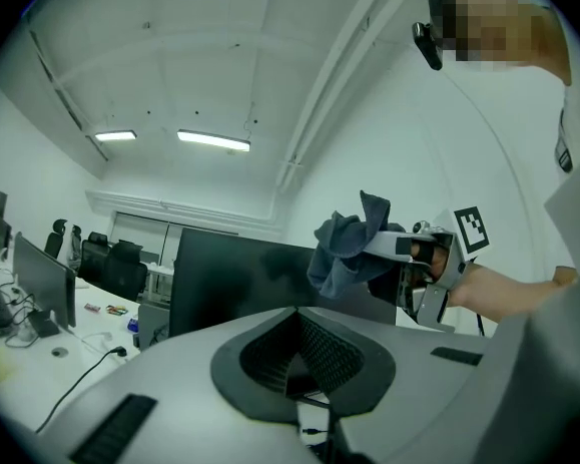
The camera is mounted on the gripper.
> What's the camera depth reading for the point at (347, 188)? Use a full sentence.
The estimated depth of the point at (347, 188) from the camera is 1374 millimetres.
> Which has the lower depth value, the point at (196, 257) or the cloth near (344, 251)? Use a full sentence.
Between the point at (196, 257) and the cloth near (344, 251), the one more in the foreground is the cloth near (344, 251).
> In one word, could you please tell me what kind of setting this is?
Office
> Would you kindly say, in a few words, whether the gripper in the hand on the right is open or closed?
Closed on some fabric
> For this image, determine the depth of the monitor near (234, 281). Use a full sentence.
Measured from the camera, the monitor near (234, 281) is 271 millimetres away.
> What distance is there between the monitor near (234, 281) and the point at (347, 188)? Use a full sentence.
The vector from the monitor near (234, 281) to the point at (347, 188) has a length of 1379 millimetres.
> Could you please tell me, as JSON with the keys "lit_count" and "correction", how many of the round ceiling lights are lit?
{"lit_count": 2, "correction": "The two lit ceiling lights are long and rectangular, not round."}
